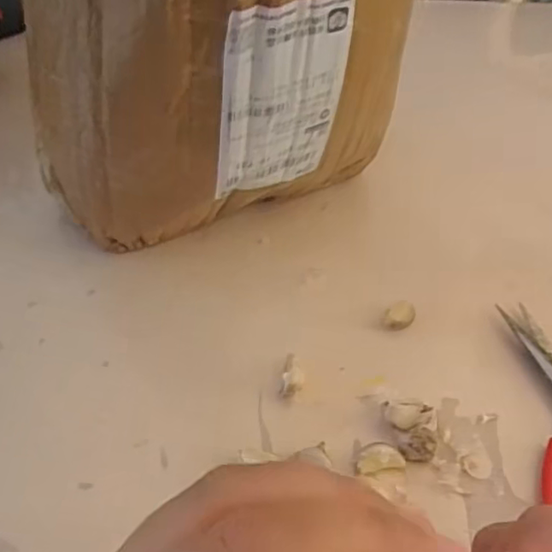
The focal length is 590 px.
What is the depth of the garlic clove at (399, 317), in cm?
36.9
